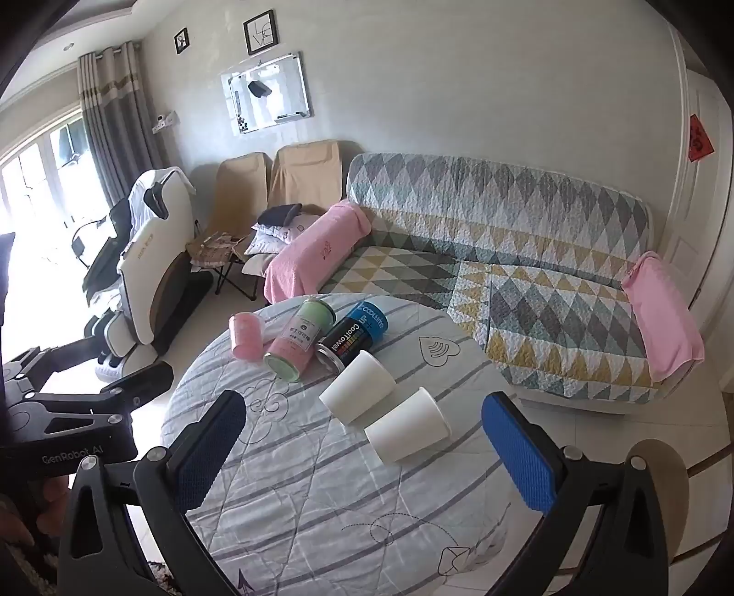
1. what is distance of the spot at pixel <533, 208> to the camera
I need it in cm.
104 centimetres
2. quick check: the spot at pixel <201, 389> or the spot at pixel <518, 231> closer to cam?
the spot at pixel <201, 389>
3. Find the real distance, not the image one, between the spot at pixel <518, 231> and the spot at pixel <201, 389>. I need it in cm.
131 centimetres
